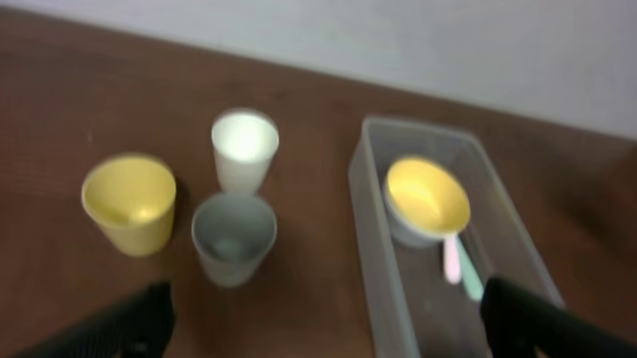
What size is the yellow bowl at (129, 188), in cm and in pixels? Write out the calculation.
True size: about 9.5 cm
Opposite edges: (122, 250), (133, 154)
Apparent size = sqrt((133 - 122)^2 + (250 - 154)^2) = 97 px
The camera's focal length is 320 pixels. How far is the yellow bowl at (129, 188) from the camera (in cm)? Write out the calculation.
Depth = focal length * true size / apparent size = 320 * 9.5 / 97 = 31.3 cm
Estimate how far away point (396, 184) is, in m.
0.449
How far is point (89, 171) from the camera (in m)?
0.381
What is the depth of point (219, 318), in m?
0.324
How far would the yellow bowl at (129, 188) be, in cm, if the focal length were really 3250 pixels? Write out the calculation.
Depth = focal length * true size / apparent size = 3250 * 9.5 / 97 = 318.3 cm
